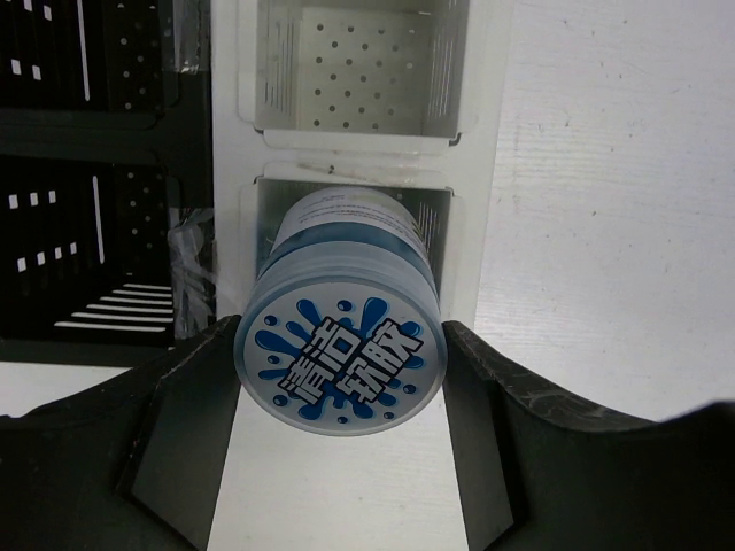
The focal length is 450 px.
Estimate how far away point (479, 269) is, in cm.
18.2
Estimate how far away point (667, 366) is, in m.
0.336
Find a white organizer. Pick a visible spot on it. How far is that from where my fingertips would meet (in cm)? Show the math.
Where the fingertips would meet: pixel (342, 330), depth: about 14.9 cm
White organizer: pixel (376, 71), depth: about 26.4 cm
Ahead = object depth - fingertip depth = 26.4 - 14.9 = 11.5 cm
Right of the fingertips: about 1.5 cm
Down from the fingertips: about -13.9 cm
Total distance = sqrt(ahead^2 + right^2 + down^2) = sqrt(11.5^2 + 1.5^2 + (-13.9)^2) = 18.1 cm
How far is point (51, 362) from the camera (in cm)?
19.1
